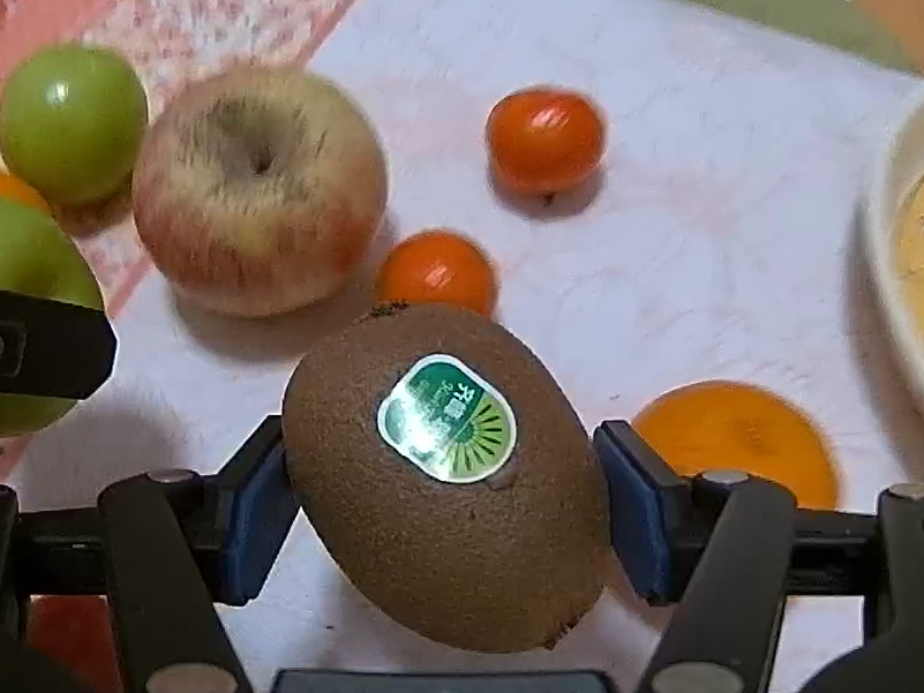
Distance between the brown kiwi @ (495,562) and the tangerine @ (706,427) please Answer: My estimate is 0.092 m.
